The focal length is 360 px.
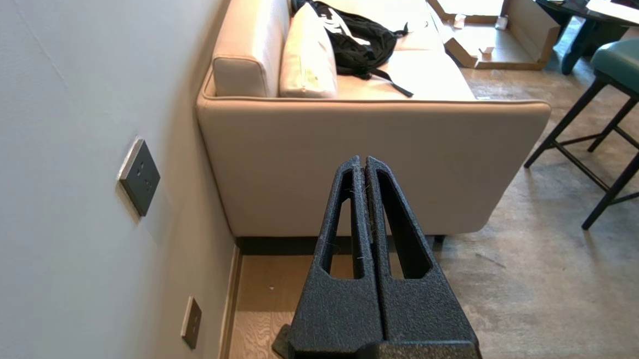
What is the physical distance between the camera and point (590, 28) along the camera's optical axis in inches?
84.03

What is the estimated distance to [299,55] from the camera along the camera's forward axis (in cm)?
100.2

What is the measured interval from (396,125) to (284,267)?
689 mm

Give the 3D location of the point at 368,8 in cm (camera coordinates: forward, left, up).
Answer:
(186.2, -25.2, 88.3)

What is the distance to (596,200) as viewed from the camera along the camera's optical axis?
1.506 m

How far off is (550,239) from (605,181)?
0.511 m

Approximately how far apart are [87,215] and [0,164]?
0.125m

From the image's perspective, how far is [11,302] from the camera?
30.0cm

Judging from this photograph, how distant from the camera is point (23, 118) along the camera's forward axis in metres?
0.317

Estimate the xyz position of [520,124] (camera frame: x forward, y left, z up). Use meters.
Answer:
(0.856, -0.489, 0.135)

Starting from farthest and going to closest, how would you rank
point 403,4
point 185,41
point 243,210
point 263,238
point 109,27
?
point 403,4 → point 263,238 → point 243,210 → point 185,41 → point 109,27

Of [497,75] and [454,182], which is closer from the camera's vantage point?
[454,182]

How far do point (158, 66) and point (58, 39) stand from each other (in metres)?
0.253

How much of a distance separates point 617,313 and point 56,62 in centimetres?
161.8

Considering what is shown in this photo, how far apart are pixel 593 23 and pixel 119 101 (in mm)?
2679

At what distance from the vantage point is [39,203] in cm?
33.3

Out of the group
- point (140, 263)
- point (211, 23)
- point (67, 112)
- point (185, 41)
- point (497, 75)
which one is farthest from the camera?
point (497, 75)

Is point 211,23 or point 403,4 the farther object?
point 403,4

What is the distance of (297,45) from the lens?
1.044 metres

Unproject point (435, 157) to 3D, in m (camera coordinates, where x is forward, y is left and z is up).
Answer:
(0.929, -0.304, 0.057)

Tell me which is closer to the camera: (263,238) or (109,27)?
(109,27)

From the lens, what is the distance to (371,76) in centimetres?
135.6

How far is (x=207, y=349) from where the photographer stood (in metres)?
0.899
